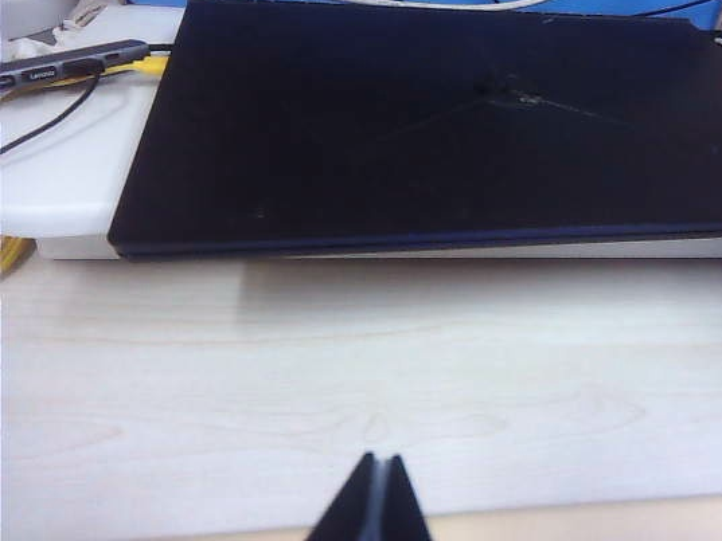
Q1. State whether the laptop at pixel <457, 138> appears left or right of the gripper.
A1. right

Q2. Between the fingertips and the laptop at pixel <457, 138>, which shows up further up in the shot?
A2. the laptop at pixel <457, 138>

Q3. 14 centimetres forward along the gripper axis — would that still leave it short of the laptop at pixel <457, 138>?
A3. yep

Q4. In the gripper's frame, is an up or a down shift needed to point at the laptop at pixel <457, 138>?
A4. down

